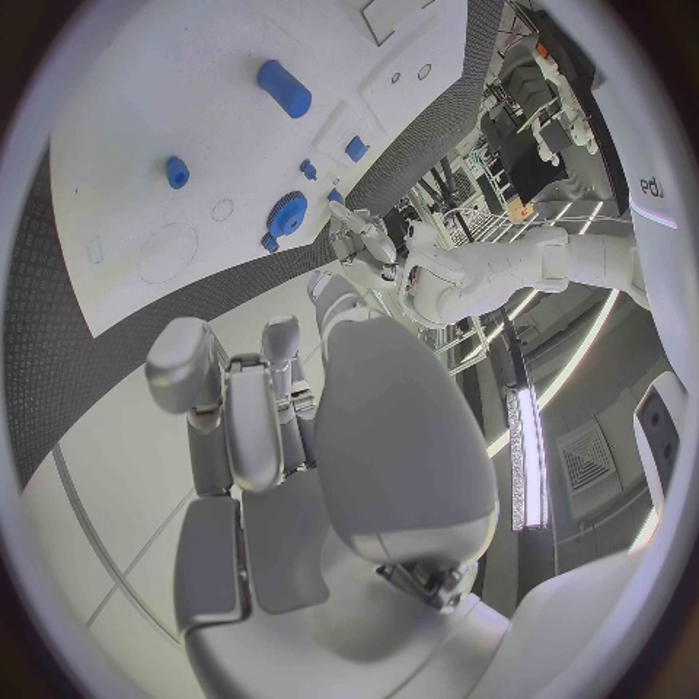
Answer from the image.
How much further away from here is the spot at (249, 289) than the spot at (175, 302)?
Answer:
16.5 centimetres.
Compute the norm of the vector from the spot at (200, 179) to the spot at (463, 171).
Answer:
366.1 centimetres.
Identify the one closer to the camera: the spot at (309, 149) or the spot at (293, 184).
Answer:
The spot at (309, 149).
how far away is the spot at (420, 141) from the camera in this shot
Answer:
31.0 centimetres.
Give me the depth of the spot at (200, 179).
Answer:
10.9 centimetres.
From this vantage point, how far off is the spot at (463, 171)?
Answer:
225.6 centimetres.
